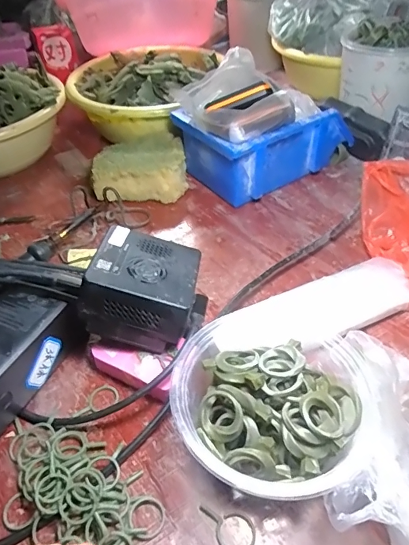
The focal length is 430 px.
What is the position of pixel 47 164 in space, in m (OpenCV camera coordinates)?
(-0.215, -0.148, 0.568)

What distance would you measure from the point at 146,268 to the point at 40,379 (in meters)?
0.115

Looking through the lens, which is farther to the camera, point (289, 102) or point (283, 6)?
point (283, 6)

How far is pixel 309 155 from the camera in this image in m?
0.497

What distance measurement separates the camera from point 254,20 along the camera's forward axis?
725 millimetres

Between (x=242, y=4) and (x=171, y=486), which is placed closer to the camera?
(x=171, y=486)

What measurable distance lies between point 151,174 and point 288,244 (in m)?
0.168

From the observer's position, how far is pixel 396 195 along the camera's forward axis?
1.363 feet

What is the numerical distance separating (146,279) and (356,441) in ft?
0.529

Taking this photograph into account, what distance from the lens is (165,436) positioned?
29.1 cm

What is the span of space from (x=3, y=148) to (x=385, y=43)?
0.456 m

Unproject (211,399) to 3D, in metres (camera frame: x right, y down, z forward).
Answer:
(0.004, 0.079, 0.266)

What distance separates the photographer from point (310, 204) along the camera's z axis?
475mm

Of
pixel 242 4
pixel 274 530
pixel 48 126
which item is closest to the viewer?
pixel 274 530

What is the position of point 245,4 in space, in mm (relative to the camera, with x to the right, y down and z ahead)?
(67, -451, 711)

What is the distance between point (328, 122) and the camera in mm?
477

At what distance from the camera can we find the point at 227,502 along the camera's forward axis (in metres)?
0.263

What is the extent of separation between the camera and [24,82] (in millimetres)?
504

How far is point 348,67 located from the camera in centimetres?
51.5

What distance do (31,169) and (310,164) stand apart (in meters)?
0.359

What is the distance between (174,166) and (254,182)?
89mm

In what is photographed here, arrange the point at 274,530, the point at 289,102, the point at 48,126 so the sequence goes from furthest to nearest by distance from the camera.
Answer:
the point at 48,126
the point at 289,102
the point at 274,530

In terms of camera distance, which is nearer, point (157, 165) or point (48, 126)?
point (157, 165)
